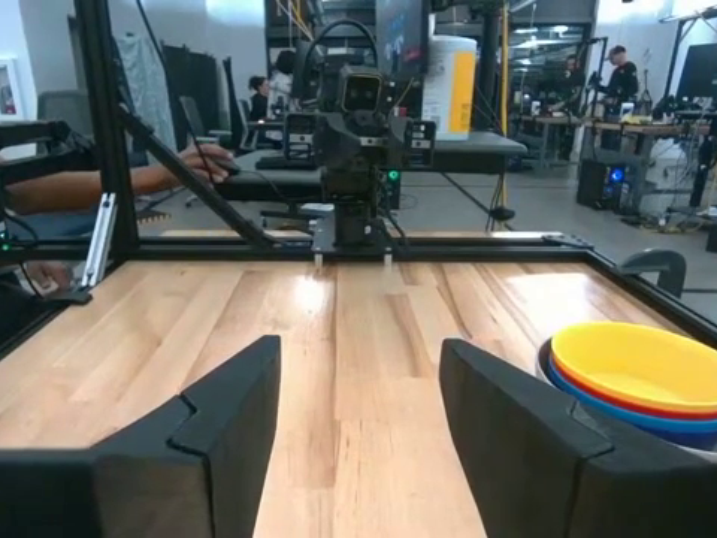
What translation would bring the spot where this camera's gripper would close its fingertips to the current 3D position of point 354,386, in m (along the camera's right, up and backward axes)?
(-0.007, -0.089, -0.338)

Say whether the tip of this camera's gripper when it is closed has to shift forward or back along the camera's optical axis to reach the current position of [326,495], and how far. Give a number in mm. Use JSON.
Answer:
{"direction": "forward", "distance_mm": 215}

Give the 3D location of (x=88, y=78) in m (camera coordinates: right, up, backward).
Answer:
(-0.386, 0.273, -0.666)

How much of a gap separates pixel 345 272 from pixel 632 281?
40.4 cm

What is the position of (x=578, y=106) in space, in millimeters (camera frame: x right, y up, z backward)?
(2165, 1600, -4926)

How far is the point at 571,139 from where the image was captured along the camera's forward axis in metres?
5.19

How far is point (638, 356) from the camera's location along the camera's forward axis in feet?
1.32

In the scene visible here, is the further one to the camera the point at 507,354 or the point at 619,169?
the point at 619,169

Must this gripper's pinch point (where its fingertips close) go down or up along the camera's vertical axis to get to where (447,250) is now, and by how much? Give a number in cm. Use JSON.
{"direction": "up", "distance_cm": 5.0}

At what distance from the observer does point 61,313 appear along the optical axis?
1.888 feet

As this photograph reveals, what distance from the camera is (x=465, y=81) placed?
1.10m

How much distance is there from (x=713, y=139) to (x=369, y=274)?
457.2 centimetres

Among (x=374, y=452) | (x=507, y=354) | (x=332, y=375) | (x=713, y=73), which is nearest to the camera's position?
(x=374, y=452)

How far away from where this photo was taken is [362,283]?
694 millimetres

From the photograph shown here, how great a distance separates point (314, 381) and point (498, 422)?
38.8 centimetres

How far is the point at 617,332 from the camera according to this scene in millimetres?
410

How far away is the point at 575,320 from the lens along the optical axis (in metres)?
0.60

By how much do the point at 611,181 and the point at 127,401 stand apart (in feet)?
15.23

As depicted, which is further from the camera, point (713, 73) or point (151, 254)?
point (713, 73)

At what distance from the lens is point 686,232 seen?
4.05 m

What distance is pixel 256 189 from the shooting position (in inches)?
46.19

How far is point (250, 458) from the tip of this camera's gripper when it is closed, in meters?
0.04

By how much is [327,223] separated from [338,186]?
0.498 feet

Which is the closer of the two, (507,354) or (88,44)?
(507,354)

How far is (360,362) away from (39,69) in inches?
179.77

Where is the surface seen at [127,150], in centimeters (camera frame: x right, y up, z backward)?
(-35.6, 18.3, -72.3)

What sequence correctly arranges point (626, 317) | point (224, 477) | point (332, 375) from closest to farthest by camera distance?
point (224, 477), point (332, 375), point (626, 317)
